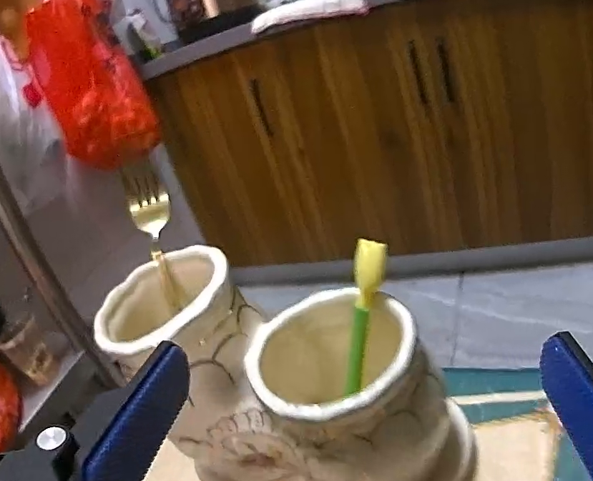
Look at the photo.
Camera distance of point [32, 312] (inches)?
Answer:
Depth: 21 in.
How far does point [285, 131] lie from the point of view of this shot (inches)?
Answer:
I'd estimate 43 in.
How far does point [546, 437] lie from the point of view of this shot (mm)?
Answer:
Around 218 mm.
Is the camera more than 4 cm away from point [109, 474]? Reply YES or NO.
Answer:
YES.
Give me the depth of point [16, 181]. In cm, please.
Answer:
About 70 cm.
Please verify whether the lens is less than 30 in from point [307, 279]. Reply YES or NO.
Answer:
NO.
